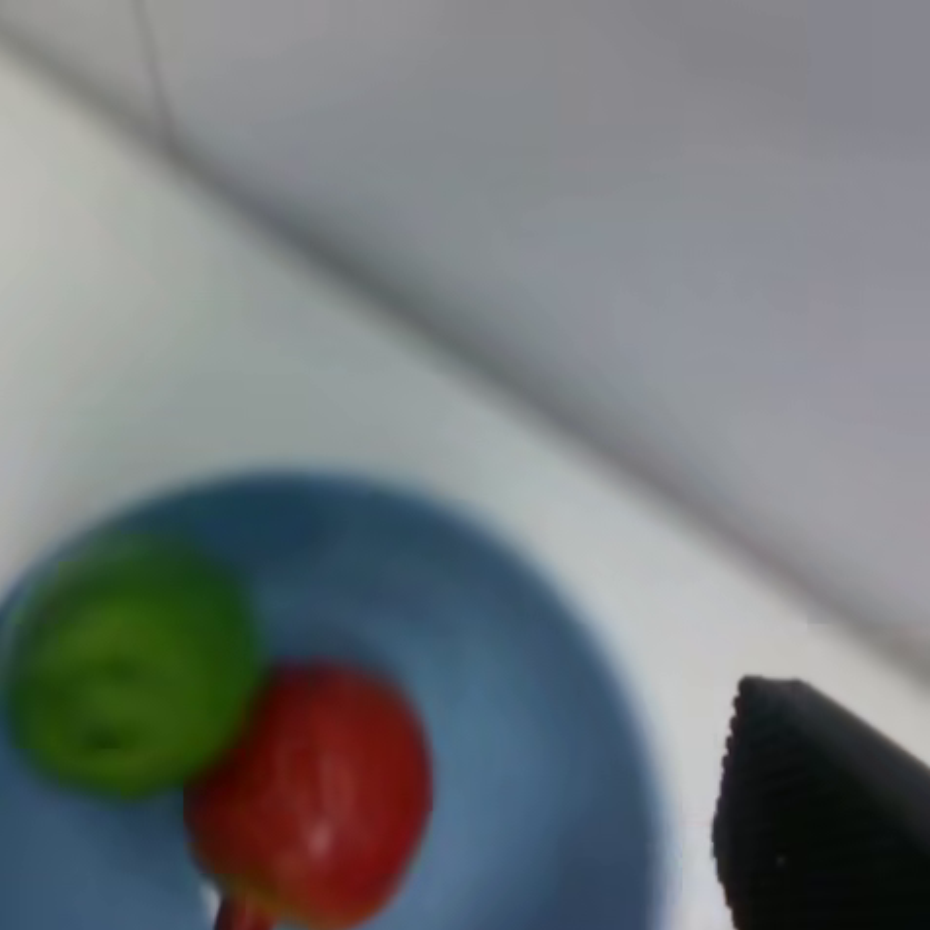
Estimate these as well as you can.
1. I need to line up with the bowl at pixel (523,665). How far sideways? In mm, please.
From here, 61 mm to the right.
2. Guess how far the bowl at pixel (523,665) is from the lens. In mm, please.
About 347 mm from the camera.
